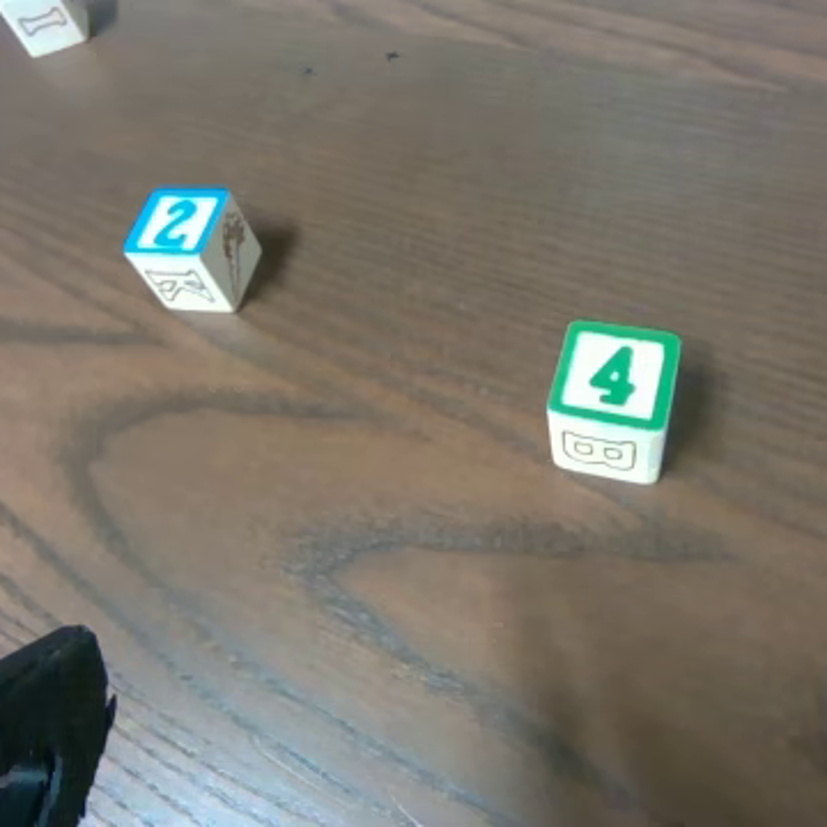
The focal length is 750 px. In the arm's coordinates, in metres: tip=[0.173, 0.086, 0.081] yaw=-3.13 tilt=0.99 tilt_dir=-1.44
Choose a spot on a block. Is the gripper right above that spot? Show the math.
Block: at (609, 405)
Where the gripper would land: (526, 769)
Error right in the image ≈ 0.027 m
Error up in the image ≈ 0.079 m
Image right, in the arm's axes = (cos(yaw), sin(yaw)) = (cos(-3.13), sin(-3.13)) = (-1.000, -0.012)
Image up, in the arm's axes = (-sin(yaw), cos(yaw)) = (0.012, -1.000)
Move = error right * image right + error up * image up = 0.027 * (-1.000, -0.012) + 0.079 * (0.012, -1.000) = (-0.026, -0.079) m
New position = tip + move = (0.173, 0.086) + (-0.026, -0.079) = (0.147, 0.007) m
Distance to move = sqrt((-0.026)^2 + (-0.079)^2) = 0.083 m
Lined up (within 0.02 m)? 0.083 >= 0.02, so no
